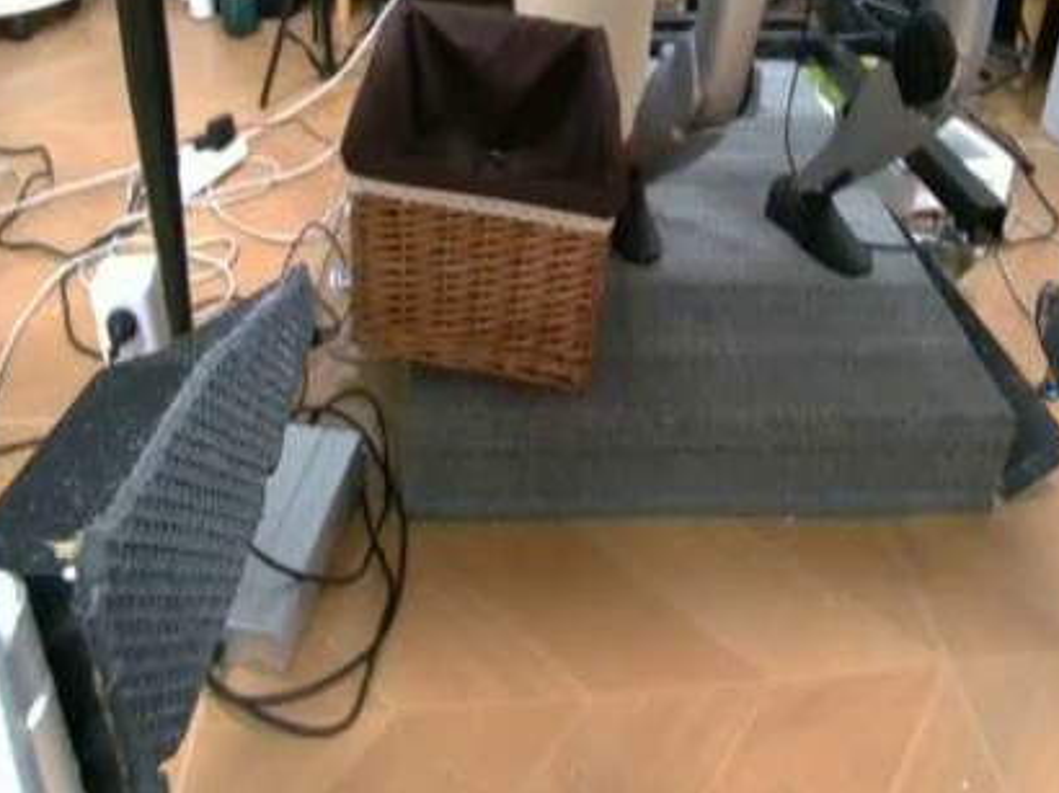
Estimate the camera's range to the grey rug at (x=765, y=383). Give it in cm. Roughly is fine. 109 centimeters
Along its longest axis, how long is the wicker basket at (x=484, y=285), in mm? 296 millimeters
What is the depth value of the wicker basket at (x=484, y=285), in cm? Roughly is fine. 100 centimeters
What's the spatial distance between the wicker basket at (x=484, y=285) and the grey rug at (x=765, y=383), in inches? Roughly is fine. 15 inches
